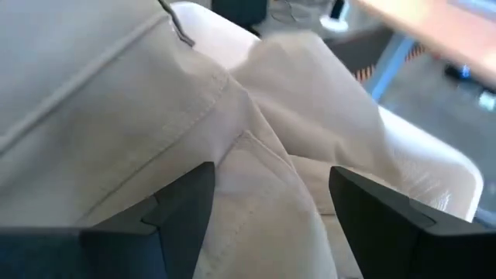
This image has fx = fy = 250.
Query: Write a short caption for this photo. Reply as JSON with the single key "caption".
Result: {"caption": "A robot gripper's dark fingers in front of a crumpled piece of fabric"}
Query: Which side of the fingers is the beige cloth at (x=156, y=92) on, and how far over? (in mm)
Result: 52 left
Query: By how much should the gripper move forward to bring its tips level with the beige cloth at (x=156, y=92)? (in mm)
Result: 20
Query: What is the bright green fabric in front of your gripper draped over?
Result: The fabric is beige rather than bright green, and it is draped over a smooth white surface.
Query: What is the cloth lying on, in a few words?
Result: A smooth white surface
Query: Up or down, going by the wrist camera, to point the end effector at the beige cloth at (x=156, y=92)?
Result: up
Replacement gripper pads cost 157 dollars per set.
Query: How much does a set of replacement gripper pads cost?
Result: A set of replacement gripper pads costs 157 dollars.
